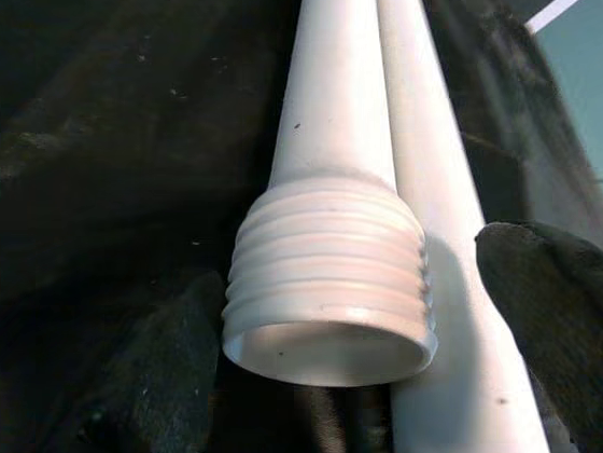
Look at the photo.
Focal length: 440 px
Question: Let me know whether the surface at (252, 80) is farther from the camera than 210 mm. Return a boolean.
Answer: false

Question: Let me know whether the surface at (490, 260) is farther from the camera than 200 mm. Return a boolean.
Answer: false

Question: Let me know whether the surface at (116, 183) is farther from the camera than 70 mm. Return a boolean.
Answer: true

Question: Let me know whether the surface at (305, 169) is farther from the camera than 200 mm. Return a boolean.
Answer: false

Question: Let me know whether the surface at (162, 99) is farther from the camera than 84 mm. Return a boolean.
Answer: true

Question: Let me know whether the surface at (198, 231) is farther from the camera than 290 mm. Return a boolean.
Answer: false

